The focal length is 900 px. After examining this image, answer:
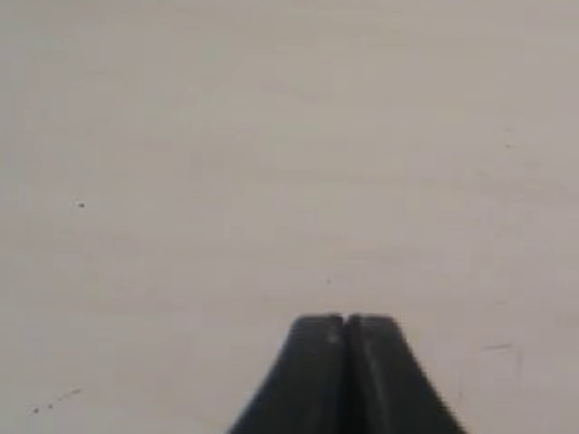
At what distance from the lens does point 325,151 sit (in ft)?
1.540

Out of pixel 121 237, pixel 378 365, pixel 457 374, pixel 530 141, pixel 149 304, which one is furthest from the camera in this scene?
pixel 530 141

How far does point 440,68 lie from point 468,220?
0.473ft

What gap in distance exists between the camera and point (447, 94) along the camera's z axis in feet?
1.691

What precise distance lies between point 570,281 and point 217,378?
0.160m

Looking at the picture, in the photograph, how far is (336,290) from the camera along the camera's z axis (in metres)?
0.390

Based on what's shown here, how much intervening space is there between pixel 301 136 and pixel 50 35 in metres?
0.188

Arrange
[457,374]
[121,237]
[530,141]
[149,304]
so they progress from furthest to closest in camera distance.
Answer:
1. [530,141]
2. [121,237]
3. [149,304]
4. [457,374]

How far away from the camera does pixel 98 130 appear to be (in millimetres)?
482

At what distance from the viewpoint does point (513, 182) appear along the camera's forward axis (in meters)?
0.450

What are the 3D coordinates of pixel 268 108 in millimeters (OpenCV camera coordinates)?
(-12, -60, 501)

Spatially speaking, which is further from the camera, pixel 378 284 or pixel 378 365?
pixel 378 284

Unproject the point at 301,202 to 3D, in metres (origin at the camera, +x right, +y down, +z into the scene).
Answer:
(0.006, -0.007, 0.437)

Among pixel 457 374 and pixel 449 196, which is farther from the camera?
pixel 449 196

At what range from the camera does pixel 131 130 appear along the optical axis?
19.00 inches

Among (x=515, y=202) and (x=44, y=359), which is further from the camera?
(x=515, y=202)

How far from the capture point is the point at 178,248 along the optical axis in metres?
0.412

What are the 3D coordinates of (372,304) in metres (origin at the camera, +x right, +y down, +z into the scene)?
(0.035, 0.037, 0.384)

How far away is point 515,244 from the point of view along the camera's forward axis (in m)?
0.415

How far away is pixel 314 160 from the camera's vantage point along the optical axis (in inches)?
18.25

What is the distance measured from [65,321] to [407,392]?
0.989 ft

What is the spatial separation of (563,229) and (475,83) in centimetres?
13.5

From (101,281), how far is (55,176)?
0.265ft
